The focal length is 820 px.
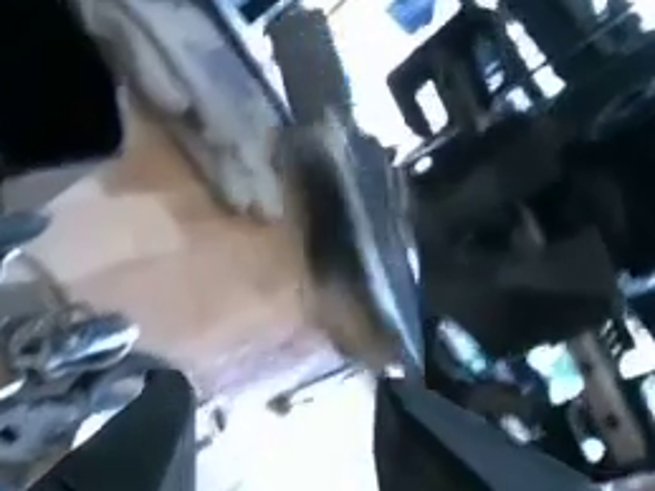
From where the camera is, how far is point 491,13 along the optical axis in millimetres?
341

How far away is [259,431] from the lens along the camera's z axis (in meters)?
0.418

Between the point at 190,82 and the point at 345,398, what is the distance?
23.0cm

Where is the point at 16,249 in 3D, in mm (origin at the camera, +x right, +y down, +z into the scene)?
(-131, 1, 330)

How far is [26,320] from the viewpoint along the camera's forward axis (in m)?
0.271

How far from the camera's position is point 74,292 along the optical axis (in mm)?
351

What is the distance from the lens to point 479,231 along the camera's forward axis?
0.291m

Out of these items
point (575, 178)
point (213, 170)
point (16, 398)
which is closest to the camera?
point (16, 398)

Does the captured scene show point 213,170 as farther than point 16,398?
Yes

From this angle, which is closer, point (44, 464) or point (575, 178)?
point (44, 464)

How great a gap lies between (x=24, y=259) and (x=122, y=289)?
2.50 inches

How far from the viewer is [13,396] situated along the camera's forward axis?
10.07 inches

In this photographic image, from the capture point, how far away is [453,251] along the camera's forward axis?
0.289m

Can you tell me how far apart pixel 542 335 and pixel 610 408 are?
0.126ft

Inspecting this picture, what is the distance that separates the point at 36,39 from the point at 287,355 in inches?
10.34

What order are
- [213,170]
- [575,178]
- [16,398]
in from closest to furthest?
[16,398], [575,178], [213,170]

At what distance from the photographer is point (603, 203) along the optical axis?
30.6cm

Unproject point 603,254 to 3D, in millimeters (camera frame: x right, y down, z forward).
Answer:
(88, 3, 285)

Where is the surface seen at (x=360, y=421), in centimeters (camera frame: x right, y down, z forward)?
(1.9, 11.3, 53.4)

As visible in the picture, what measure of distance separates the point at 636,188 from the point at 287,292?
0.287m

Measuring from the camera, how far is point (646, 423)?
299 millimetres

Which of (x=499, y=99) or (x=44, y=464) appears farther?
(x=499, y=99)

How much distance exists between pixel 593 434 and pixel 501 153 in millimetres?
104
